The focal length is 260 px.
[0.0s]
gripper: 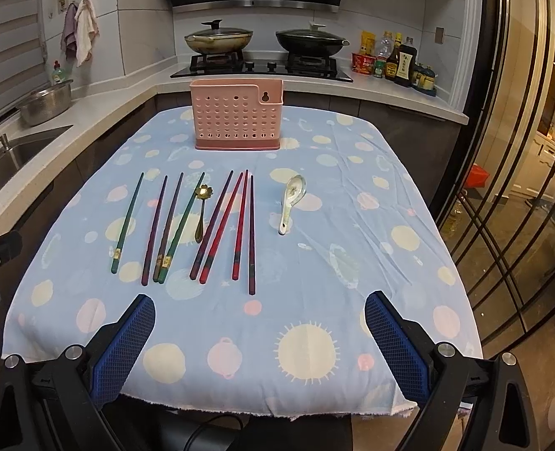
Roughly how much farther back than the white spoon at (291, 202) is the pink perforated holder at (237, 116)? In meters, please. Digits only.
0.075
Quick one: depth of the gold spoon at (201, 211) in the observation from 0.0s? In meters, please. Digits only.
0.393
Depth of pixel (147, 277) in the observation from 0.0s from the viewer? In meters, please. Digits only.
0.292
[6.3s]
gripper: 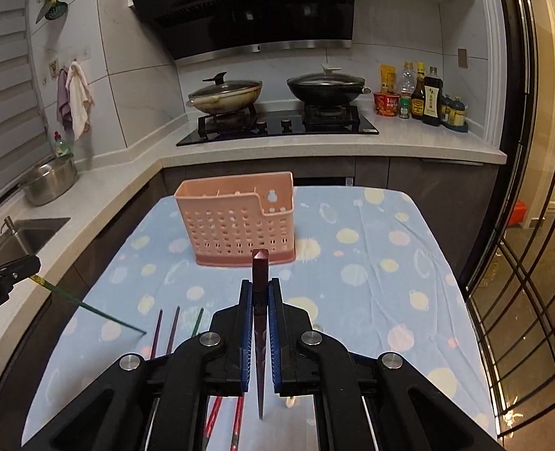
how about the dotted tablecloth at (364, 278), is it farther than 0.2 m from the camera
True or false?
true
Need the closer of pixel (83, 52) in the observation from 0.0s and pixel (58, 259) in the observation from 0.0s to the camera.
pixel (58, 259) in the observation from 0.0s
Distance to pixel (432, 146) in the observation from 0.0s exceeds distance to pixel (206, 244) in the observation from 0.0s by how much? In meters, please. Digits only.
0.646
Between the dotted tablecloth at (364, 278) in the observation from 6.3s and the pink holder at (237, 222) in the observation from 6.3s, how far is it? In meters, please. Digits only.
0.230
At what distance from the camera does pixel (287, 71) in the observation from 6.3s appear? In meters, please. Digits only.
1.150
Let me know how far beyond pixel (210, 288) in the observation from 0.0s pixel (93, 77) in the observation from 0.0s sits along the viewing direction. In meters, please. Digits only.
0.475
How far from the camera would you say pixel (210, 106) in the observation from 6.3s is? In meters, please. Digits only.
0.926
